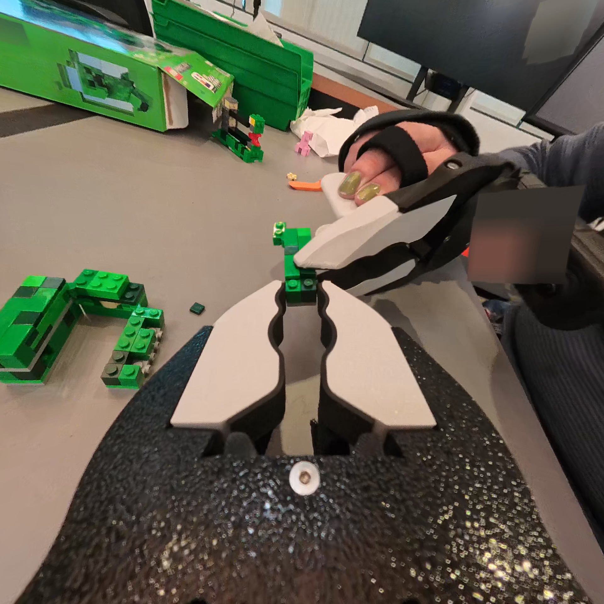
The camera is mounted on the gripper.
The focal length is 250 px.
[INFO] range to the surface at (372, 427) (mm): 64
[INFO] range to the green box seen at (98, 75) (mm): 324
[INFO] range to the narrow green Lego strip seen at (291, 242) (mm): 148
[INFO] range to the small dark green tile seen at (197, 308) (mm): 188
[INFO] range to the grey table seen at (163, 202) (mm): 268
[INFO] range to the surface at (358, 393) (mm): 71
